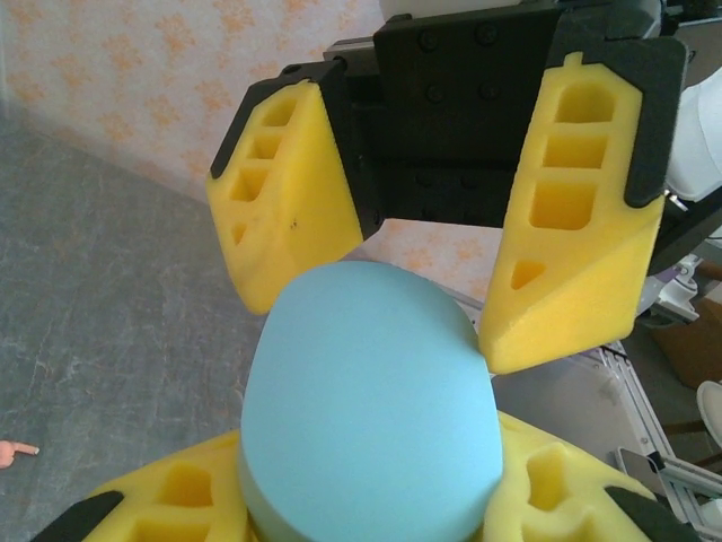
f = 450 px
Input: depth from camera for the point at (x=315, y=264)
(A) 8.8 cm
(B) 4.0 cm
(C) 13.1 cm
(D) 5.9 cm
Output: C
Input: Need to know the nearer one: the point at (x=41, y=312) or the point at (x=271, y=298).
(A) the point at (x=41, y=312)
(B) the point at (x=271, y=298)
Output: B
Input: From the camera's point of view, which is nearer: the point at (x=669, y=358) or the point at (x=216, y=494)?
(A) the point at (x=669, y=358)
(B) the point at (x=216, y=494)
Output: B
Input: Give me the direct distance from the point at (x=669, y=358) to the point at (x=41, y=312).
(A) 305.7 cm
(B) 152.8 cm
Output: A
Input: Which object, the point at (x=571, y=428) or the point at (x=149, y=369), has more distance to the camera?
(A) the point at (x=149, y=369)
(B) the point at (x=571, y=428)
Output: B
